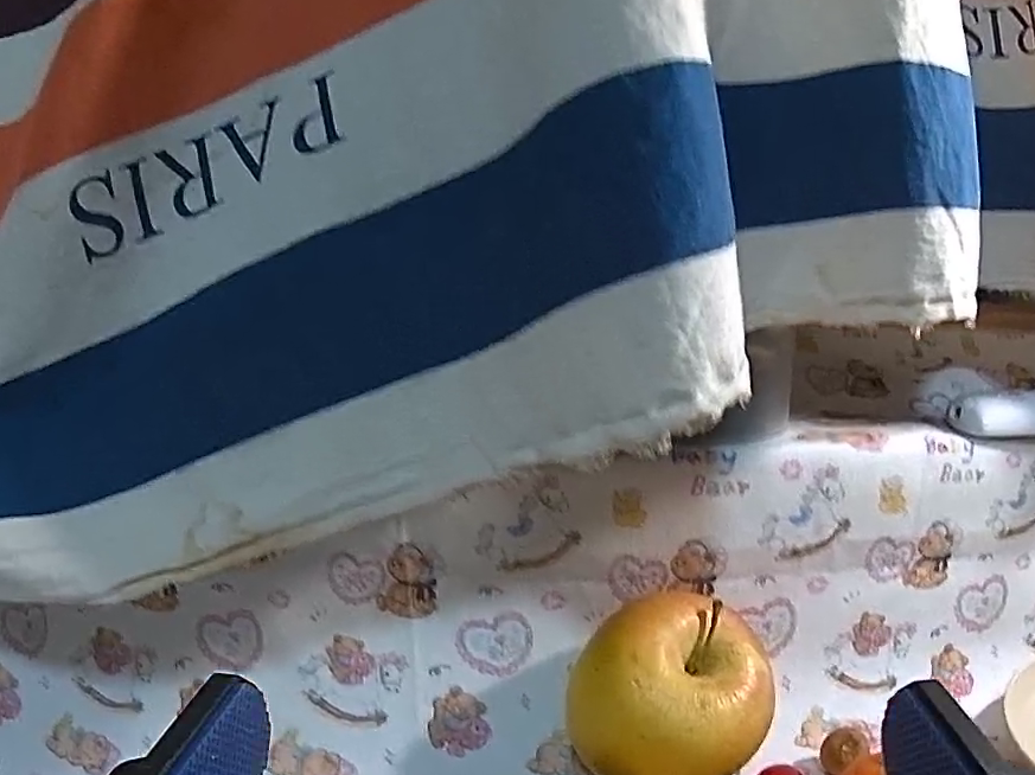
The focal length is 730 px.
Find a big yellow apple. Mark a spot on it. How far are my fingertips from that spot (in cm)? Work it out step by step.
Where the fingertips would meet: at (568, 659), depth ≈ 13.1 cm
Big yellow apple: at (669, 692), depth ≈ 27.1 cm
Forward = object depth - fingertip depth = 27.1 - 13.1 = 14.0 cm
Right of the fingertips ≈ 3.9 cm
Down from the fingertips ≈ 5.1 cm
Total distance = √(forward² + right² + down²) = √(14.0² + 3.9² + 5.1²) = 15.4 cm
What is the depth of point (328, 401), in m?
0.253
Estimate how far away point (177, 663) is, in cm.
31.8
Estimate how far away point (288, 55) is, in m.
0.241
